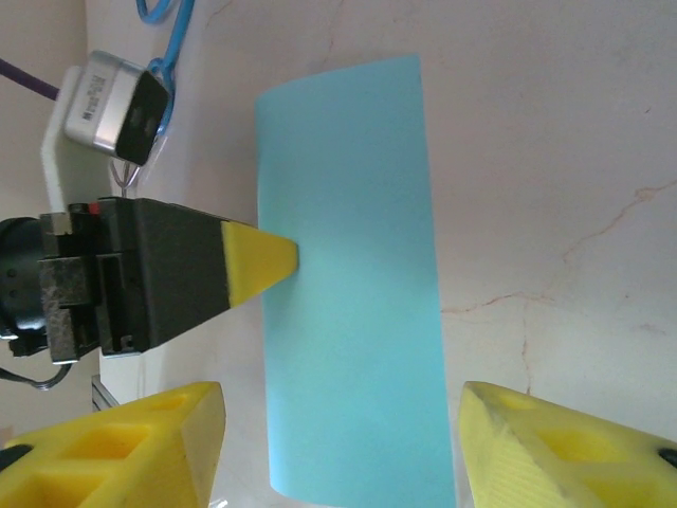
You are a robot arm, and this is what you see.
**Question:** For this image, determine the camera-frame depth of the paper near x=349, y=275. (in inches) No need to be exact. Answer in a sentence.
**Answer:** From the lens, the paper near x=349, y=275 is about 7 inches away.

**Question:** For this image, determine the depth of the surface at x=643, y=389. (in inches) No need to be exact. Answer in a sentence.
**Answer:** From the lens, the surface at x=643, y=389 is about 5 inches away.

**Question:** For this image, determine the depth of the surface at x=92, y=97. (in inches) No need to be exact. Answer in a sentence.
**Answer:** From the lens, the surface at x=92, y=97 is about 7 inches away.

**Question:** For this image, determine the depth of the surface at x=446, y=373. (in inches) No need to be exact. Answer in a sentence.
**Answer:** From the lens, the surface at x=446, y=373 is about 7 inches away.

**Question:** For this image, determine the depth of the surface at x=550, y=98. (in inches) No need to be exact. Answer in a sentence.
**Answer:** From the lens, the surface at x=550, y=98 is about 5 inches away.

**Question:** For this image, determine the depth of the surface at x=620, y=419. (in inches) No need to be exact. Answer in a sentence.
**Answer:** From the lens, the surface at x=620, y=419 is about 5 inches away.

